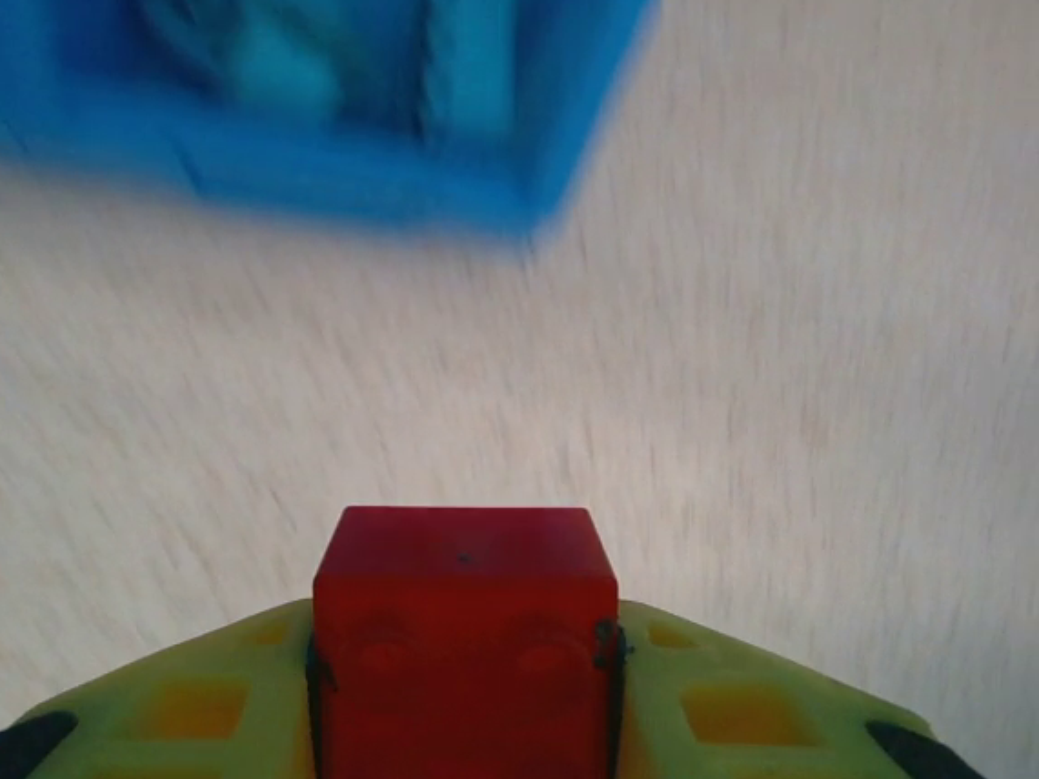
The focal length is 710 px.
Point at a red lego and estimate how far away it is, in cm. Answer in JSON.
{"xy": [466, 623], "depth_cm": 7.4}
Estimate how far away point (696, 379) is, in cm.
28.6
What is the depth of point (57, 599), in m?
0.214
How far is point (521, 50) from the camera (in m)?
0.232
